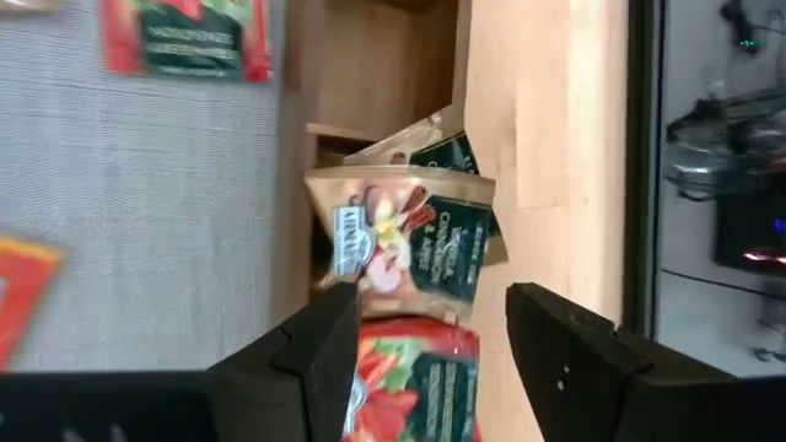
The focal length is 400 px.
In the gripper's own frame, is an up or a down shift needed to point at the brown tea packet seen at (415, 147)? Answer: up
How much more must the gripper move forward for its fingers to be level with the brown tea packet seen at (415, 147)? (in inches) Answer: 3.4
